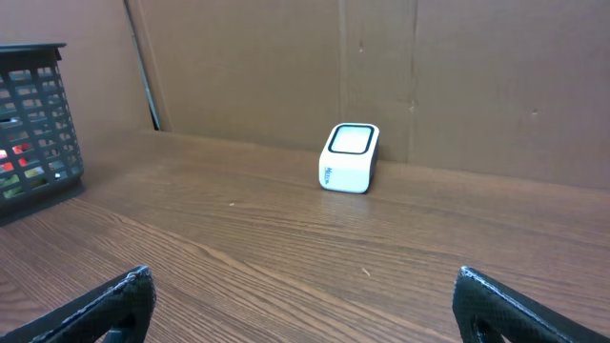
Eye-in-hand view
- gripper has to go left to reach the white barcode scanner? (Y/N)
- N.
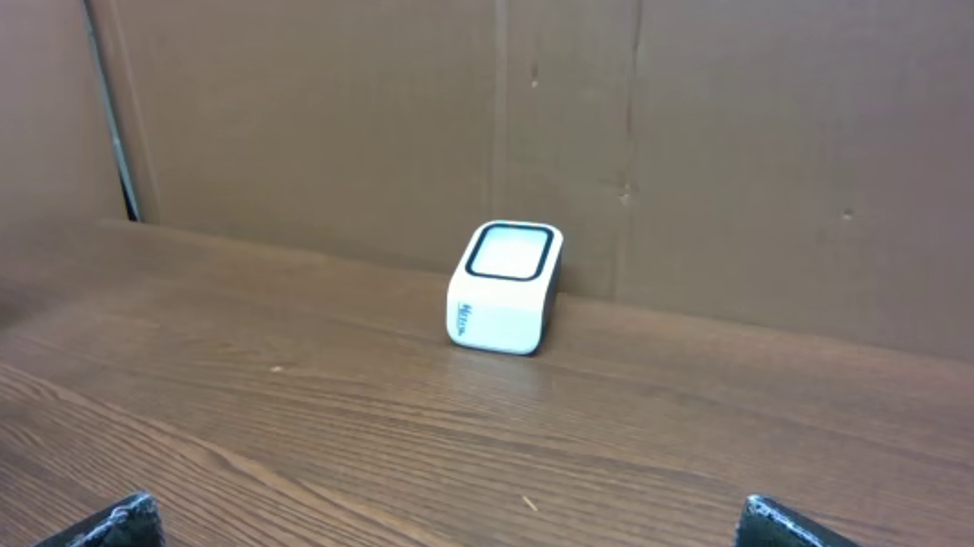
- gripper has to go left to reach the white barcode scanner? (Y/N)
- N.
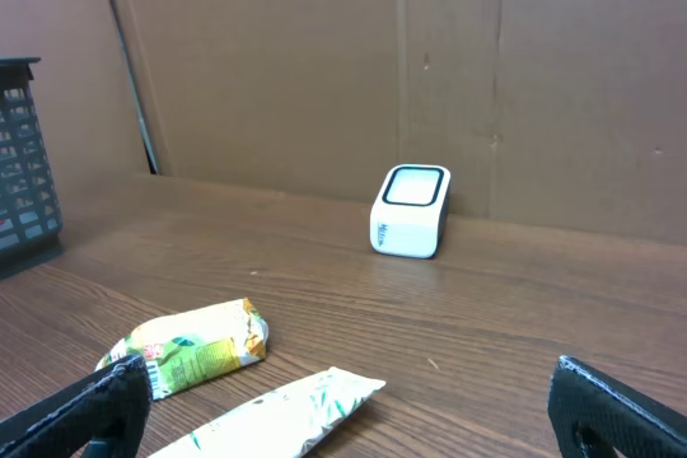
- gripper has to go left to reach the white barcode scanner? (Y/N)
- N.
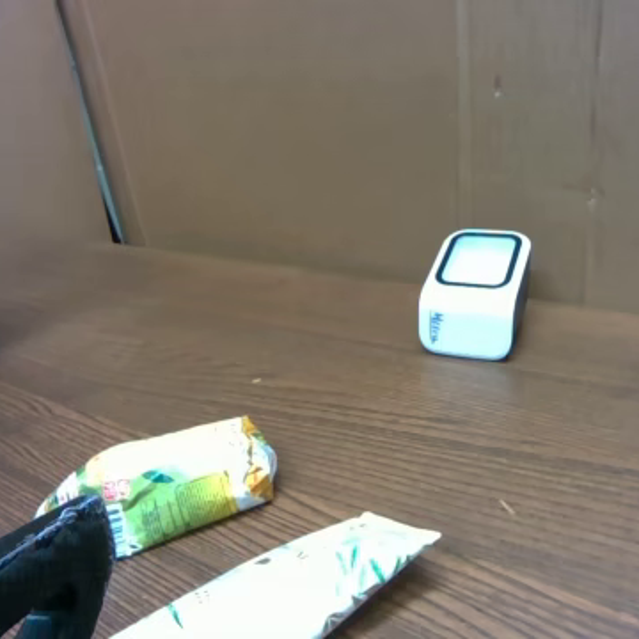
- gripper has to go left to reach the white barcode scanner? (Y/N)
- N.
